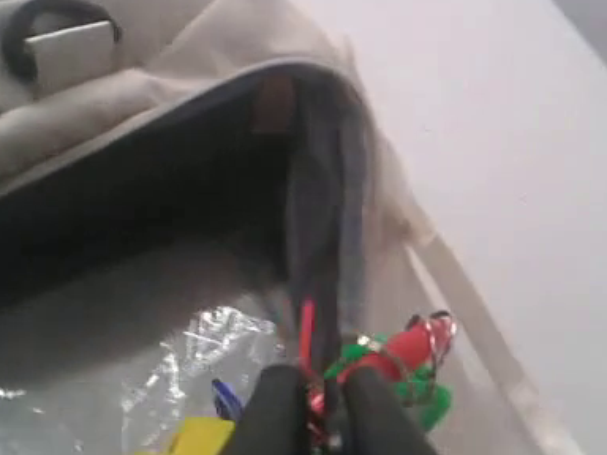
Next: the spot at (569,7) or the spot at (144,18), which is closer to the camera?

the spot at (144,18)

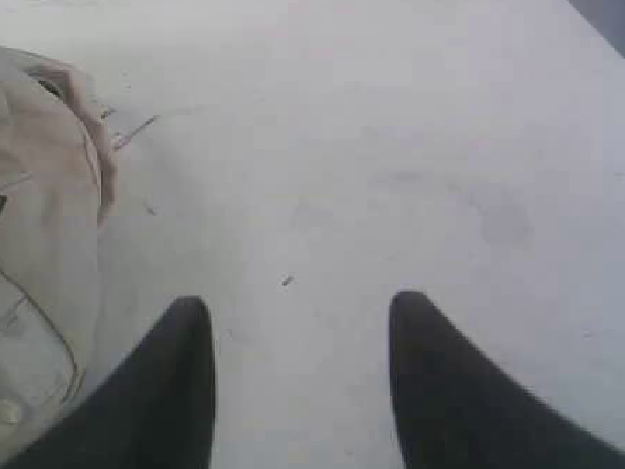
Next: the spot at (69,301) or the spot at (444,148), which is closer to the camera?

the spot at (69,301)

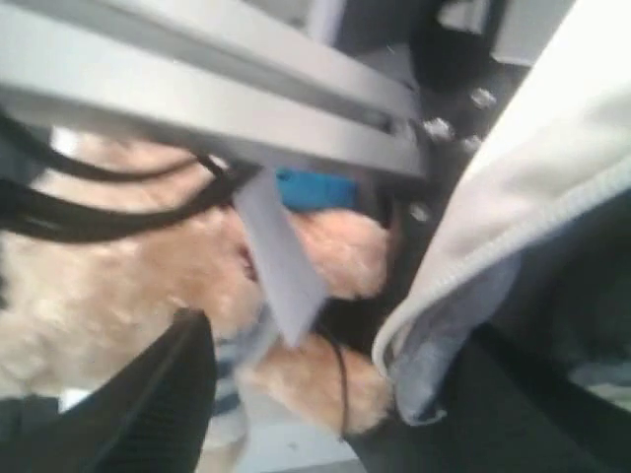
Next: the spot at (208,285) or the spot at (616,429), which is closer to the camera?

the spot at (616,429)

